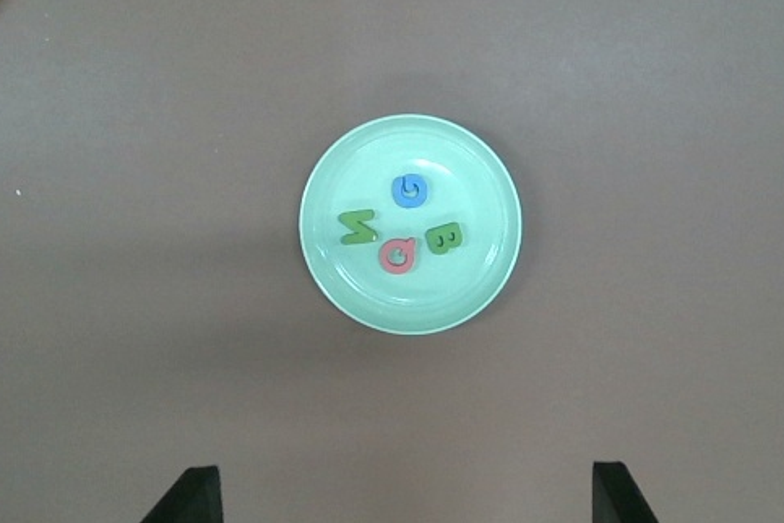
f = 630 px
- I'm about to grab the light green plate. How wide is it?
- about 19.9 centimeters
